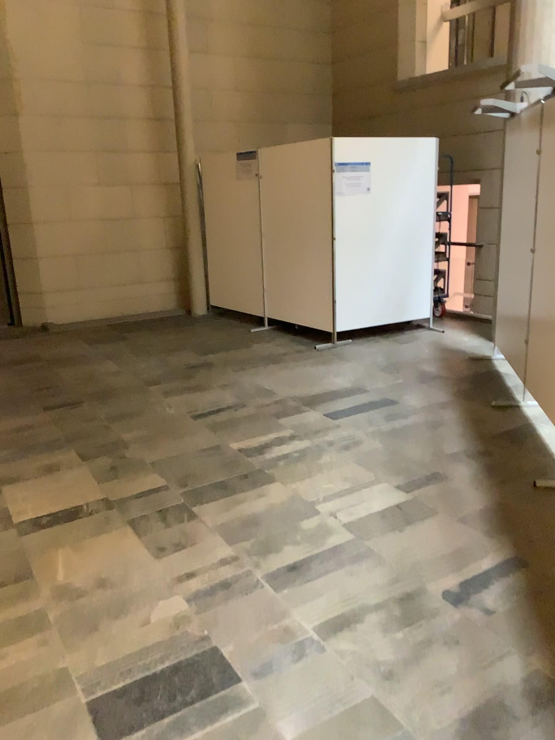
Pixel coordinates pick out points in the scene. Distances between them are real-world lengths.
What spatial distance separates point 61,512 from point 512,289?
344 cm

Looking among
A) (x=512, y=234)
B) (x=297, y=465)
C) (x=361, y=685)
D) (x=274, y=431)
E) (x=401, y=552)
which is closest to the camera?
(x=361, y=685)

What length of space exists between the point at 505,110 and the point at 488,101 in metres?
0.21

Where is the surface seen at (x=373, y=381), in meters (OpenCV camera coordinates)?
(0.74, 0.11, 4.85)

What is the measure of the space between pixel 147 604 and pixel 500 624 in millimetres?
1281

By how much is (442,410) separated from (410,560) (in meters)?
1.83

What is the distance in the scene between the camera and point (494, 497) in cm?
301

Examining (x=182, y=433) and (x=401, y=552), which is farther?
(x=182, y=433)

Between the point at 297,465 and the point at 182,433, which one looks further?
the point at 182,433

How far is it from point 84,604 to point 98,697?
0.49 metres

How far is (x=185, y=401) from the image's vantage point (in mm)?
4598

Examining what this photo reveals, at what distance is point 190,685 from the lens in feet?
6.35

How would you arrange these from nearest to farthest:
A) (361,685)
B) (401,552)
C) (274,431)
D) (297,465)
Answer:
(361,685)
(401,552)
(297,465)
(274,431)

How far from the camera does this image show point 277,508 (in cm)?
299

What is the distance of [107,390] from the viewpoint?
193 inches

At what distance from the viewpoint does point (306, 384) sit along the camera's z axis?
191 inches

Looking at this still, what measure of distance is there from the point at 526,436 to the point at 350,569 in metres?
1.79

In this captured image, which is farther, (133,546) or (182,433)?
(182,433)

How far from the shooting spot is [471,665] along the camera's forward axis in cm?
197

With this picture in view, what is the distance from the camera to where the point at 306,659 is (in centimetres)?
202

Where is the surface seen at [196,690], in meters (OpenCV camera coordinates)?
(-0.26, 1.00, 1.91)

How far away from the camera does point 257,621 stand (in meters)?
2.20

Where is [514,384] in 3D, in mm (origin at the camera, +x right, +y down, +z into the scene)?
(1733, 122, 4516)
